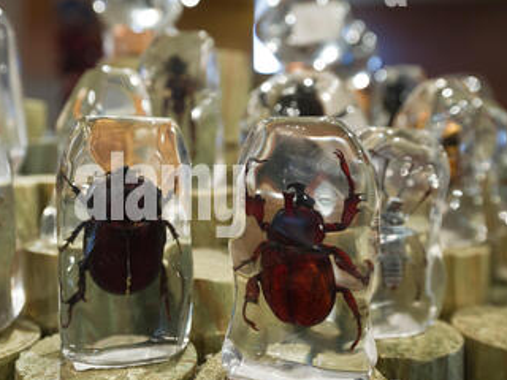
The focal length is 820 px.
how long the blurry resin block in background seen at 407,230 in real life
[inches] Round it. Just the number.
=> 3
Compare the depth of the blurry resin block in background seen at 407,230 and the clear resin block seen at 304,263; which is closer to the camera?
=> clear resin block
